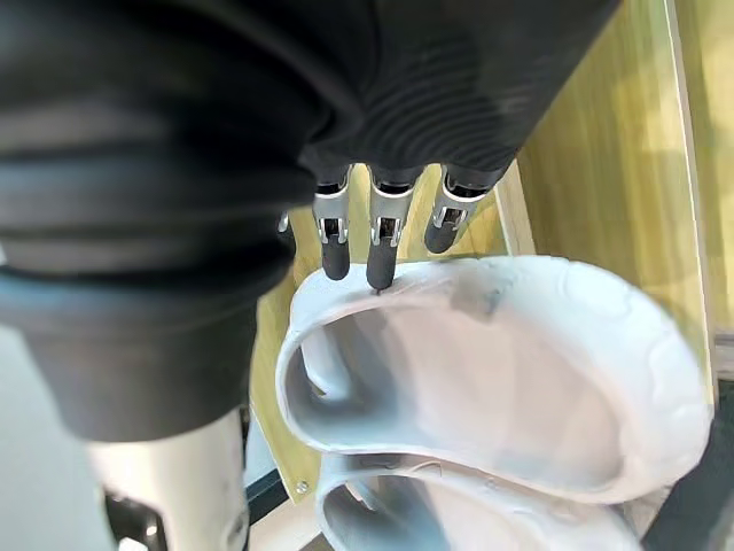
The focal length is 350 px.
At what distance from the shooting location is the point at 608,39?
191mm

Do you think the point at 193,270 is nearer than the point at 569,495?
Yes

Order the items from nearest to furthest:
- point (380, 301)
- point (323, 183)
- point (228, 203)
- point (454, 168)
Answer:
point (228, 203), point (454, 168), point (323, 183), point (380, 301)

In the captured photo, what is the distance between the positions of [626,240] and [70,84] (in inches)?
11.21

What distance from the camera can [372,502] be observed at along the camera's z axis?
231 millimetres

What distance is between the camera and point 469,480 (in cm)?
17.6

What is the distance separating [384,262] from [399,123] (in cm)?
8.5

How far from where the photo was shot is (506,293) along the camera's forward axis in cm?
14.2

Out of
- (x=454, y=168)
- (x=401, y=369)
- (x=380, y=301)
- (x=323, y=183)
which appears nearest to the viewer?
(x=454, y=168)

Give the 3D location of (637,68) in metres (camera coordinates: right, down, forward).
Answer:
(0.155, -0.122, 0.189)

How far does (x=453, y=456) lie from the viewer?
0.173m

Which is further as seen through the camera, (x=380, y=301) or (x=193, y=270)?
(x=380, y=301)

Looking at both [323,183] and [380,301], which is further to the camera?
[380,301]

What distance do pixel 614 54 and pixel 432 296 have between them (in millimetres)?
180

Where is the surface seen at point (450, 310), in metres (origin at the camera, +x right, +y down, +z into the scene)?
(0.041, 0.010, 0.153)

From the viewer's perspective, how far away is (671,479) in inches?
4.62

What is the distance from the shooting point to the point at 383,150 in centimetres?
7.4

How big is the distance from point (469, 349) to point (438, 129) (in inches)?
4.53

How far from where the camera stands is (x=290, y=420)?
193 millimetres

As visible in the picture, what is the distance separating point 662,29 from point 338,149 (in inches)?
8.93

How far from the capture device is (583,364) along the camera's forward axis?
0.123m

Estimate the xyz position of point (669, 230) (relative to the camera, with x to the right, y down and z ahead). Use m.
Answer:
(0.195, -0.036, 0.216)

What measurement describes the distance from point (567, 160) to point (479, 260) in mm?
130
